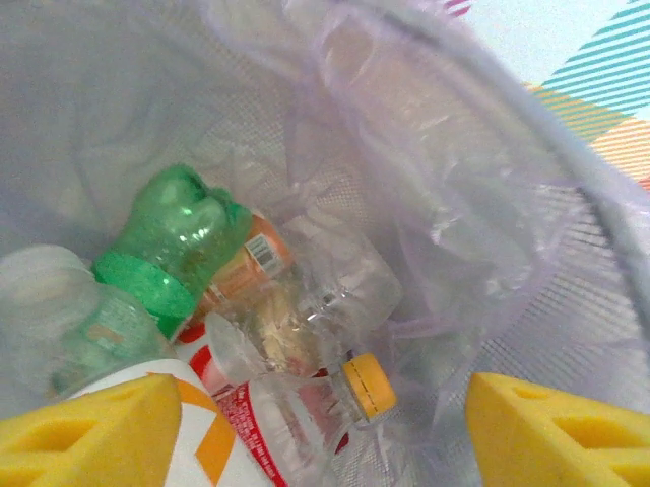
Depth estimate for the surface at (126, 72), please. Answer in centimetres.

approx. 15.2 cm

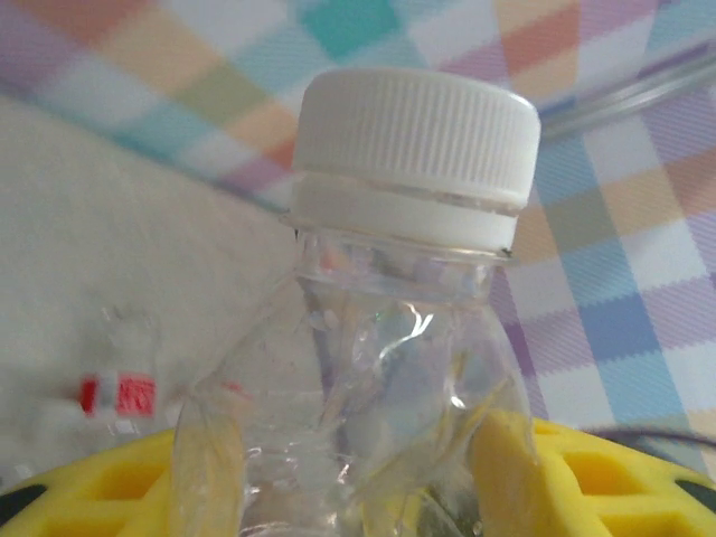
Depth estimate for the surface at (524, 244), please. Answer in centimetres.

approx. 73.1 cm

